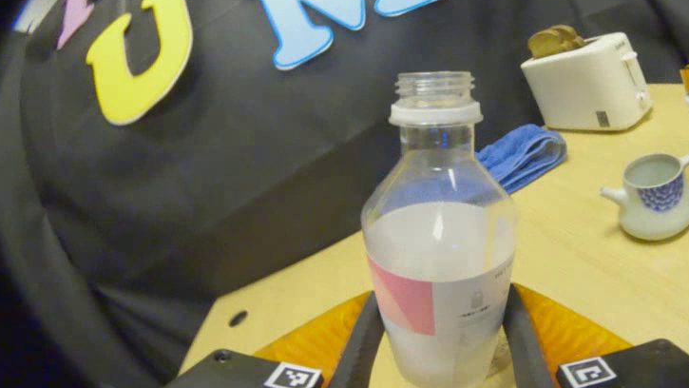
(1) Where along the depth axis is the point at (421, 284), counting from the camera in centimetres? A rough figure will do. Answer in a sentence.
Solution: That's 9 cm.
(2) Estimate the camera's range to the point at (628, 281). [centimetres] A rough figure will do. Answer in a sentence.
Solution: I'd estimate 17 cm.
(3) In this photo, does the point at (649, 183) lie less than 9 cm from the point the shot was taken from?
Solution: no
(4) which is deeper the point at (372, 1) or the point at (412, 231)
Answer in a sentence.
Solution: I think the point at (372, 1).
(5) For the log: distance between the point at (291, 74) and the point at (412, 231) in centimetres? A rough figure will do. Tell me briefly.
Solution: ~50 cm
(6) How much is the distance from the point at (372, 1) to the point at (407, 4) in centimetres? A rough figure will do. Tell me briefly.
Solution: 7 cm
